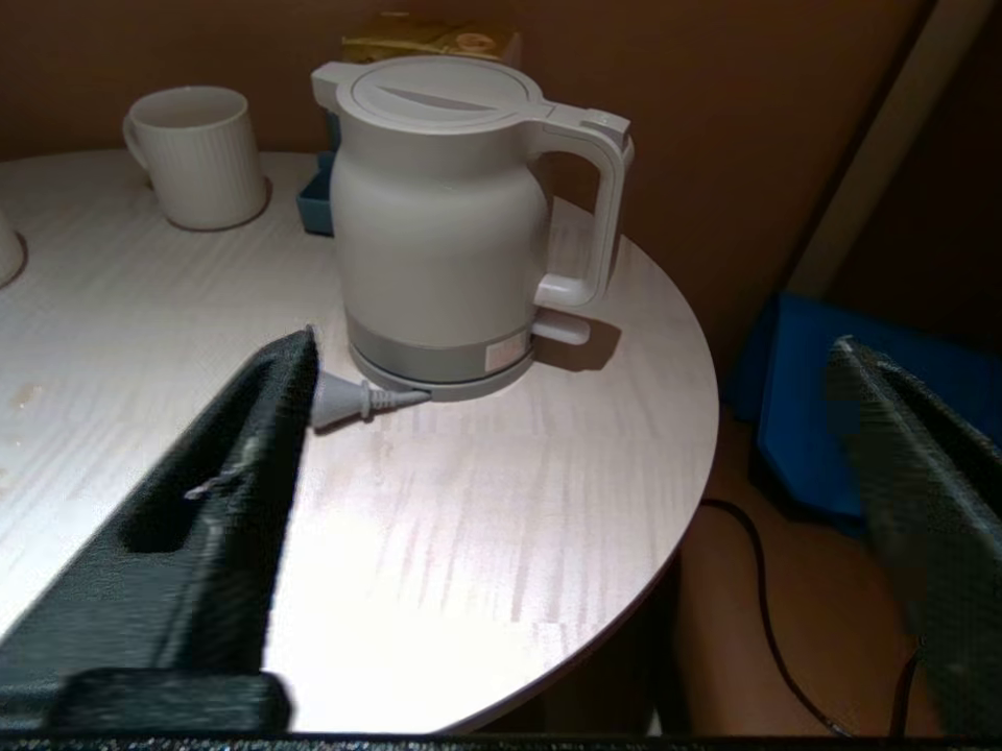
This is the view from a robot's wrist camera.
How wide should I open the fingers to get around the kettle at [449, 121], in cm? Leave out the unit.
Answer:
17.0
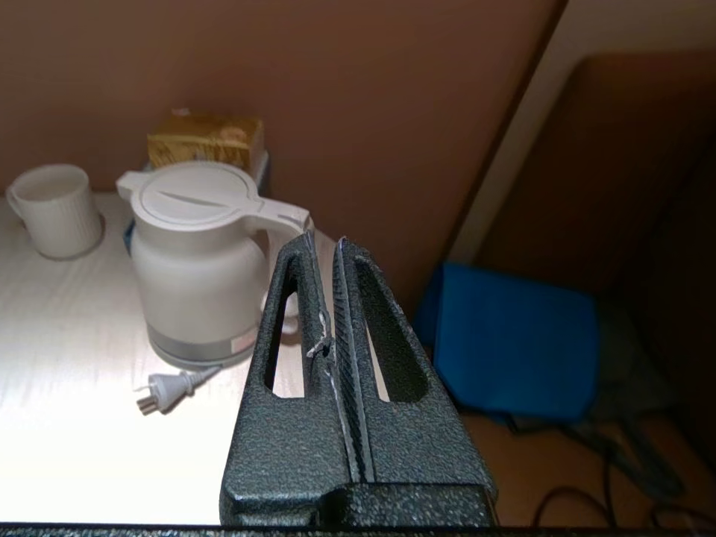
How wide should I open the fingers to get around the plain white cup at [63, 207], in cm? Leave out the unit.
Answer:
8.6
